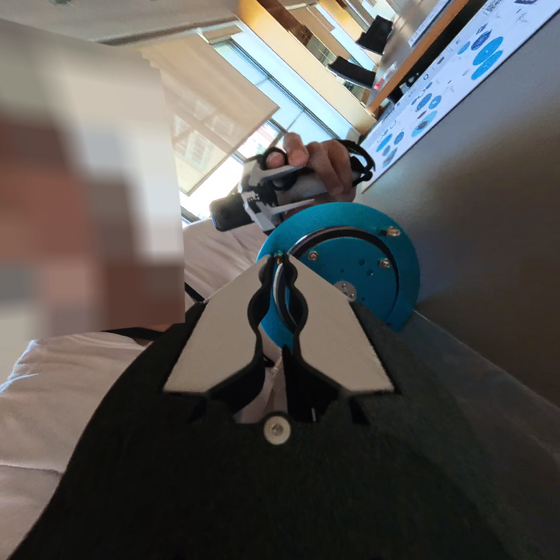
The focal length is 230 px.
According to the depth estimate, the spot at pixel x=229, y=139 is 253cm from the camera.
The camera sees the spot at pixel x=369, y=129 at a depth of 429cm.
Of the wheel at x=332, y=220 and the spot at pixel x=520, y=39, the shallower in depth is the wheel at x=332, y=220.
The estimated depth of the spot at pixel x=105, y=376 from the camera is 29cm.
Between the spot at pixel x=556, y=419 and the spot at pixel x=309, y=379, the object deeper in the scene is the spot at pixel x=556, y=419.
